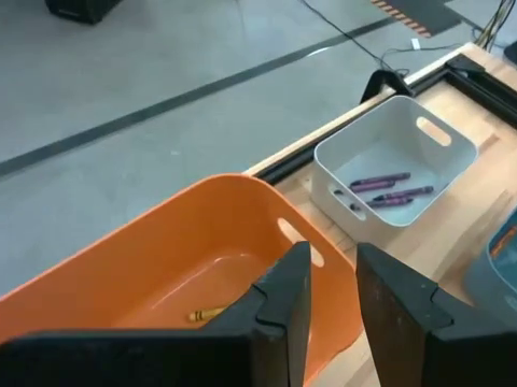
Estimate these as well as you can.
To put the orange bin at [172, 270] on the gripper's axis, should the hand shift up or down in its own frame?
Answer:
down
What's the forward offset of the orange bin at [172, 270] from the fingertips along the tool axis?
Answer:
around 21.0 centimeters
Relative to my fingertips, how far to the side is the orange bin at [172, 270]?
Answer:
14.4 centimeters to the left
